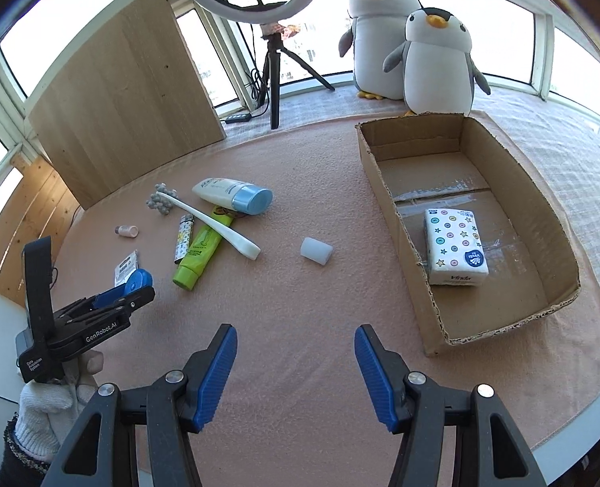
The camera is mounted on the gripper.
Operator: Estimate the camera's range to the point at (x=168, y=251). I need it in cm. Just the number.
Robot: 32.2
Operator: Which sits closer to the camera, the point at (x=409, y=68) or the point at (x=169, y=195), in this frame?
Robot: point at (x=409, y=68)
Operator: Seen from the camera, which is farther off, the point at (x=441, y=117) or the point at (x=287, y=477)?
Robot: point at (x=441, y=117)
